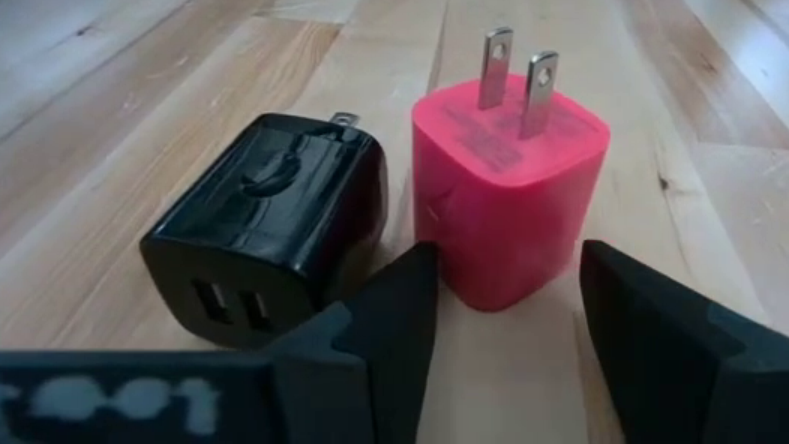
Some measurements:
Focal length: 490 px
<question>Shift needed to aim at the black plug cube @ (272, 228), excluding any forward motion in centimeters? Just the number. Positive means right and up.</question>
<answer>-4.3, +2.0</answer>
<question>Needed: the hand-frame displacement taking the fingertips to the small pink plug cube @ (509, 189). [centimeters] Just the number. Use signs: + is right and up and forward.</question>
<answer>-0.3, +2.5, -1.8</answer>
